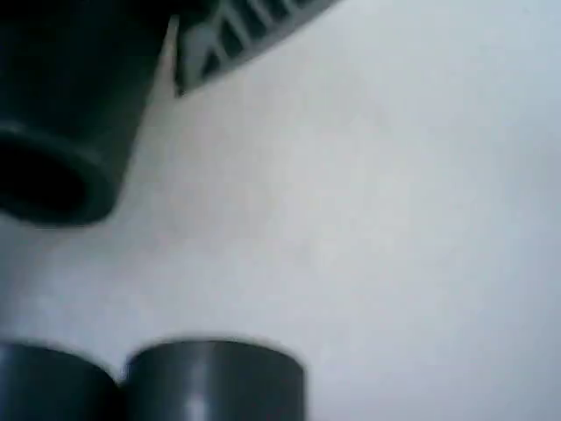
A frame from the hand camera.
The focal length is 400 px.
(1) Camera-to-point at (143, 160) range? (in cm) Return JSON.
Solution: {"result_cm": 13.5}
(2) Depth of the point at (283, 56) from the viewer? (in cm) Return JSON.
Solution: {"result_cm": 11.5}
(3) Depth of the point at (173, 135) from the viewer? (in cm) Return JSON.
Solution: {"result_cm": 12.9}
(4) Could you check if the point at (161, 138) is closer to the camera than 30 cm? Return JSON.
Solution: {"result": true}
